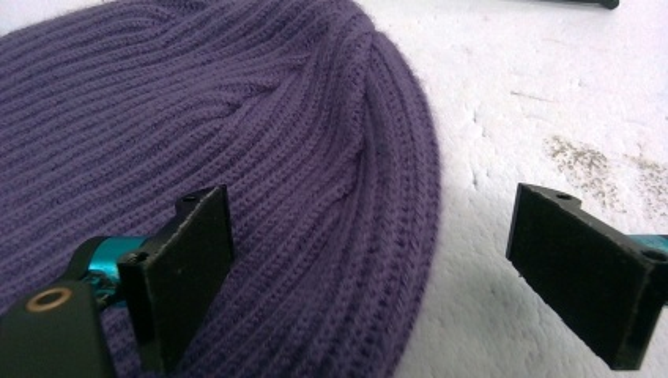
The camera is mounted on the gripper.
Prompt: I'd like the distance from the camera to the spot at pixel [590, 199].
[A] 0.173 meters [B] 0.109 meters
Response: [B]

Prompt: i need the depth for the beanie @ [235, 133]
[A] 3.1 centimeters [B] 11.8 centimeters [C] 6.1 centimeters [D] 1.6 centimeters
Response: [B]

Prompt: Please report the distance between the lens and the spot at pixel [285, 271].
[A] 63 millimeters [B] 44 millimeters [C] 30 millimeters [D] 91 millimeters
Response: [D]

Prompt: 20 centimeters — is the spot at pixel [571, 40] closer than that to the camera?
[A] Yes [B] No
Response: [A]

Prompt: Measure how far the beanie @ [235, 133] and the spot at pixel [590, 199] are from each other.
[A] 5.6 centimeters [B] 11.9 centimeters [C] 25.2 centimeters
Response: [B]

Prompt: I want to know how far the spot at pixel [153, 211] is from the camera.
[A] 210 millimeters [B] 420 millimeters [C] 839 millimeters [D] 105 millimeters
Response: [D]

